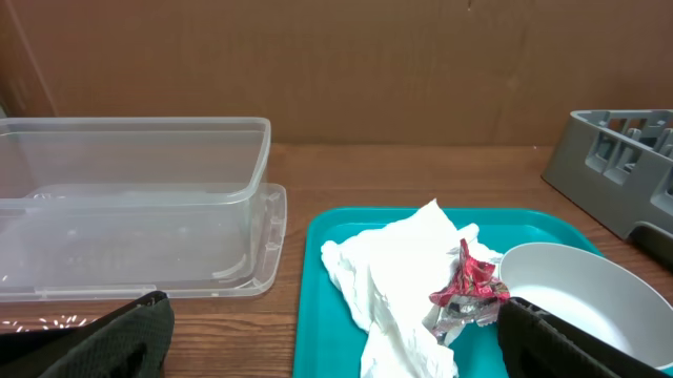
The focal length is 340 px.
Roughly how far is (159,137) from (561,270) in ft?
1.426

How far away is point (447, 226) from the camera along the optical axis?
0.384 metres

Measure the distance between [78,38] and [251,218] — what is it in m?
0.471

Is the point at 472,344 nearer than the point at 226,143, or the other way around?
the point at 472,344

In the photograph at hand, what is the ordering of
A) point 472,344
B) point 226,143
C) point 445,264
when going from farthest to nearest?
1. point 226,143
2. point 445,264
3. point 472,344

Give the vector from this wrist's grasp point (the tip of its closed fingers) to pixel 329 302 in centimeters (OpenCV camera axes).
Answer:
(-0.7, 6.5, 20.3)

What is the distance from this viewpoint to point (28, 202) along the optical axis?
248mm

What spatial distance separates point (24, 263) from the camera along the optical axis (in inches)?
11.02

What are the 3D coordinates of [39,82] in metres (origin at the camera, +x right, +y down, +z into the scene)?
(-0.485, -0.175, 0.548)

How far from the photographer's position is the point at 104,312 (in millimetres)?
282

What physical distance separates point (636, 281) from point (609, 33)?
0.464m

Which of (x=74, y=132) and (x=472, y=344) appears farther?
(x=74, y=132)

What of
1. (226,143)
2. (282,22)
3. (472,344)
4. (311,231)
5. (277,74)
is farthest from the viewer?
(277,74)

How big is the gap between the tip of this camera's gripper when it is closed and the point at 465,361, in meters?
0.212

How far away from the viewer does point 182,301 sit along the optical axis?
296 millimetres

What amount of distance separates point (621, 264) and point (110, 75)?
74.2 cm

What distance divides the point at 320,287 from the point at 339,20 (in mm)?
397

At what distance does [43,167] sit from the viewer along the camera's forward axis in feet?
1.356

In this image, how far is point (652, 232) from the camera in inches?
14.33

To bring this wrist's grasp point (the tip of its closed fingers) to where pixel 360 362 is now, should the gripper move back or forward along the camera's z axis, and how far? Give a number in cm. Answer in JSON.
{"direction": "forward", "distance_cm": 15.6}

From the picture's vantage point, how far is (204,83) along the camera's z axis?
1.822ft

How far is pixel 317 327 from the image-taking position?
0.909 ft

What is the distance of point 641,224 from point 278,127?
1.695ft

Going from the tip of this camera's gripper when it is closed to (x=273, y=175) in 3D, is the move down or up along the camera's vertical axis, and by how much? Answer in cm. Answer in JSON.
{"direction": "up", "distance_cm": 5.5}

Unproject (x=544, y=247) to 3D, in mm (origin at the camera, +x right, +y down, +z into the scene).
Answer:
(179, 50, 295)

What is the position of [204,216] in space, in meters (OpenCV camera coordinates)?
(-0.103, 0.021, 0.263)

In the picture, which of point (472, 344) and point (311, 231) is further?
point (311, 231)
